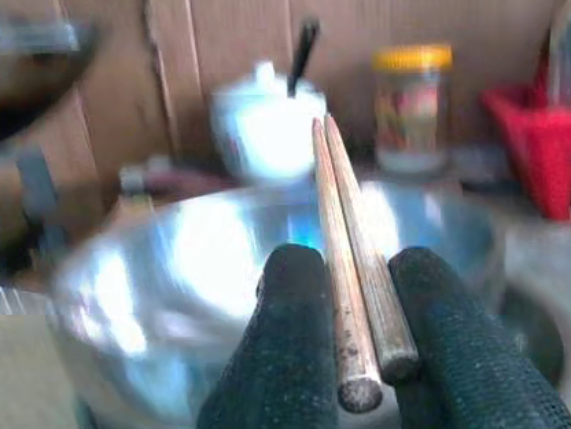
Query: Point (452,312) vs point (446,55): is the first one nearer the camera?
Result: yes
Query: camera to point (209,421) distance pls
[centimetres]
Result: 6.2 cm
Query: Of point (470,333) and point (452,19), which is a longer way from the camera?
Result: point (452,19)
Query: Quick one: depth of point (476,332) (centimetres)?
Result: 7.0 cm
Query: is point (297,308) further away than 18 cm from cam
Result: no
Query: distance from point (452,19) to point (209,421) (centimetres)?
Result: 57.2 cm
